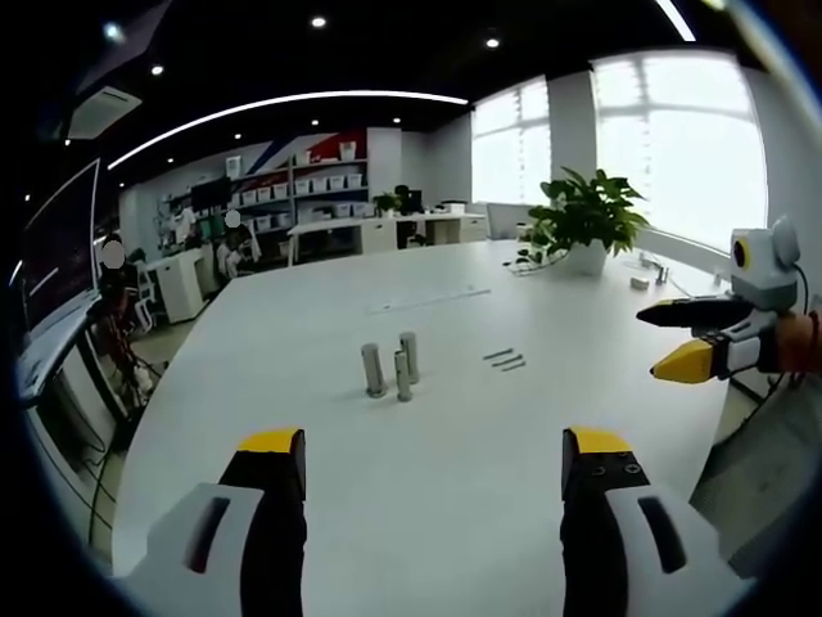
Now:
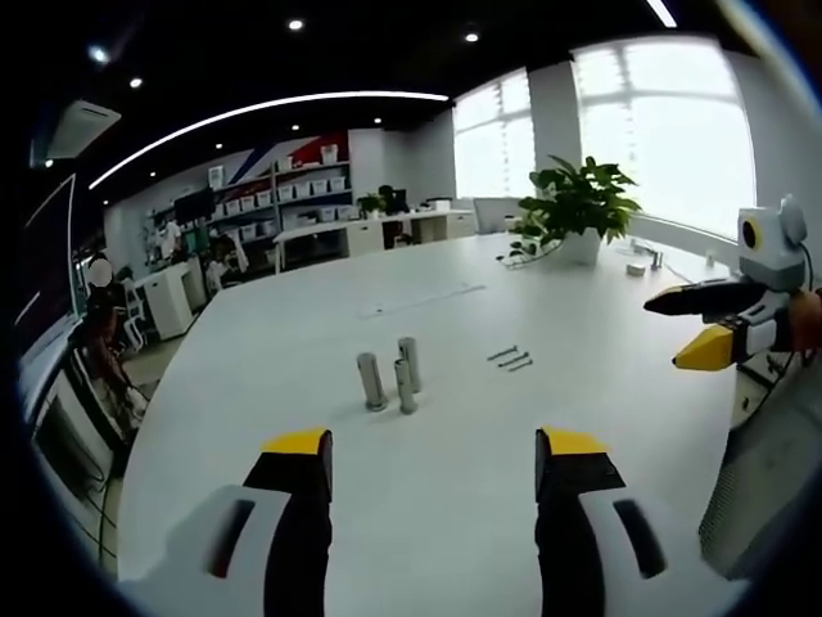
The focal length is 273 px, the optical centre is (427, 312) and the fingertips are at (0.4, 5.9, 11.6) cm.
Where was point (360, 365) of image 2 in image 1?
[363, 354]
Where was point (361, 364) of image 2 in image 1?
[364, 353]
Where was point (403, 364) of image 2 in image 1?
[403, 356]
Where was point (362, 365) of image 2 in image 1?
[366, 354]
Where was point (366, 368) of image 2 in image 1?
[369, 357]
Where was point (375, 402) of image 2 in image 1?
[375, 389]
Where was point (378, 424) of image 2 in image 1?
[376, 410]
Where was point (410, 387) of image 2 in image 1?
[408, 378]
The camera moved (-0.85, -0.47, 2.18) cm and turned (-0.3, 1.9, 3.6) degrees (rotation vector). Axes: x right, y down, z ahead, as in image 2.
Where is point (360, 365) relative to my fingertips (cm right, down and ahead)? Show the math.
Same point in image 1: (363, 354)
Lens distortion: small
Corrected for the turn = (363, 354) rotated by (0.3, -1.9, -3.6) degrees = (356, 357)
Parallax in y = 357 - 365 = -8 px, too small to triangulate
Estimated depth: about 26.2 cm
Right of the camera: about -6.7 cm
Down from the camera: about 5.3 cm
Offset = (right, down, depth) - fingertips = (-6.7, 5.3, 26.2) - (0.4, 5.9, 11.6) = (-7.1, -0.6, 14.6) cm
Between the fingers? no
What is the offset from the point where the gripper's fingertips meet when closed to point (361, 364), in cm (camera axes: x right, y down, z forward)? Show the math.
Same point in image 1: (364, 353)
Lens distortion: small
Corrected for the turn = (364, 353) rotated by (0.3, -1.9, -3.6) degrees = (357, 356)
Parallax in y = 356 - 364 = -8 px, too small to triangulate
Estimated depth: about 26.0 cm
Right of the camera: about -6.5 cm
Down from the camera: about 5.1 cm
Offset = (right, down, depth) - fingertips = (-6.5, 5.1, 26.0) - (0.4, 5.9, 11.6) = (-6.9, -0.8, 14.4) cm
Between the fingers? no
